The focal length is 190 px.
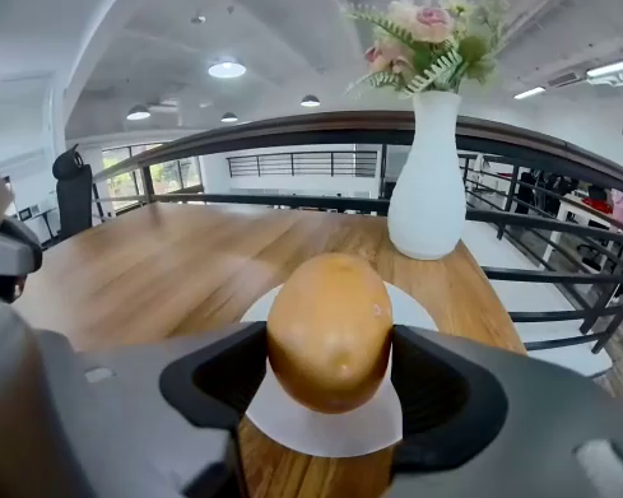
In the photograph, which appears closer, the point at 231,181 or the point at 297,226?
the point at 297,226

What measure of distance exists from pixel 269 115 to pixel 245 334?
275.99 inches

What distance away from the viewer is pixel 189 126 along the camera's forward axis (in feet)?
14.904

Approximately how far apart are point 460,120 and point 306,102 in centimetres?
537.3

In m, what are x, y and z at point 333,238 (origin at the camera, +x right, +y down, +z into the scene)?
(0.033, -0.016, 0.295)

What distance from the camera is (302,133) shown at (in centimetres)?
43.6

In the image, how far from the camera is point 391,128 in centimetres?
35.4

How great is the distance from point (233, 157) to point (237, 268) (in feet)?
26.292

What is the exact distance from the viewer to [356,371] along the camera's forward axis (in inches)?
2.77

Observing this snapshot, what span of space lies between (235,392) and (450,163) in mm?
266

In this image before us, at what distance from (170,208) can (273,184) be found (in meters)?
6.524

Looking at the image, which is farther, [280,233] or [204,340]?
[280,233]

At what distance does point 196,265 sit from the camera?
0.802ft

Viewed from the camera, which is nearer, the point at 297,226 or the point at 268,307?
the point at 268,307

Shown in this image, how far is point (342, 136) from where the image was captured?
409 millimetres

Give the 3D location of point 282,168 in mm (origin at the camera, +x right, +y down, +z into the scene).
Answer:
(-1052, -2778, 6355)

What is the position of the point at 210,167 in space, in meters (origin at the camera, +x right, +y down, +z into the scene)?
(-3.928, -3.064, 6.663)

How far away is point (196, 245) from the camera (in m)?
0.301

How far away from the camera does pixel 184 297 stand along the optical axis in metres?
0.188

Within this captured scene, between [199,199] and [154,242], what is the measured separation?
427 mm

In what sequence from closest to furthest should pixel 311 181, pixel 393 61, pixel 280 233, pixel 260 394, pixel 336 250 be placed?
pixel 260 394 < pixel 393 61 < pixel 336 250 < pixel 280 233 < pixel 311 181

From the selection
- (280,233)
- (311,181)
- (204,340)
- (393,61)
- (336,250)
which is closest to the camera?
(204,340)

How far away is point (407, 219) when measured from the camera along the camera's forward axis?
215 millimetres
